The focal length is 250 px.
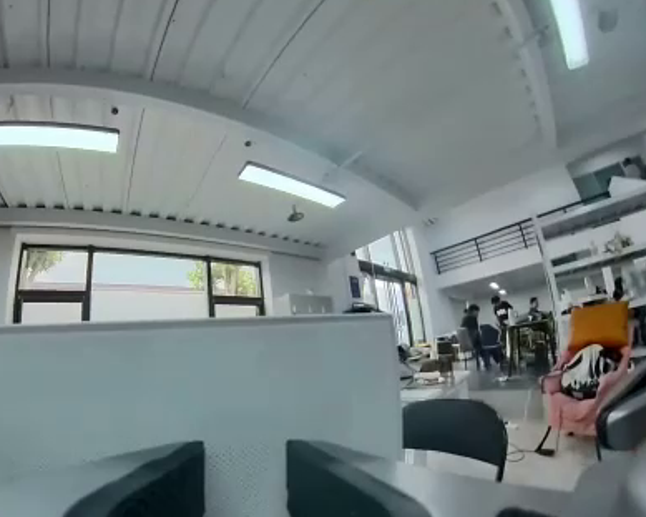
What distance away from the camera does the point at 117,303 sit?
2.33m

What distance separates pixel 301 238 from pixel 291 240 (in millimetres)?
173

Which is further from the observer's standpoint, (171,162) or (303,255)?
(303,255)

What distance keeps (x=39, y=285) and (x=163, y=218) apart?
179.0 centimetres

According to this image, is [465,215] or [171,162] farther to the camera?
[465,215]

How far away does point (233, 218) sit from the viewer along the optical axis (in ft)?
10.99

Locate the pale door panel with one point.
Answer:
(128, 399)

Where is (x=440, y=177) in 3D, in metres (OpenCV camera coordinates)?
(1.509, -1.054, 3.308)

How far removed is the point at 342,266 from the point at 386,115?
3296 millimetres

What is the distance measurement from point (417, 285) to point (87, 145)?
21.039ft

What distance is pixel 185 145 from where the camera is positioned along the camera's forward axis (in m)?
2.01

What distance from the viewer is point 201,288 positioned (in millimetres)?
3244

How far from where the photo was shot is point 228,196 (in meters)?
2.90

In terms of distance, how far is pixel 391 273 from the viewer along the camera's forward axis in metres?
5.98

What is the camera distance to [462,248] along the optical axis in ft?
20.09

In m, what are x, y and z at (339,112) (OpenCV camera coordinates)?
(0.187, -1.240, 2.153)

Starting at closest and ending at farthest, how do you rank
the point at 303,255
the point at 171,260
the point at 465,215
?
the point at 171,260, the point at 303,255, the point at 465,215

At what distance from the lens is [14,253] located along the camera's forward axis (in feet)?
4.96
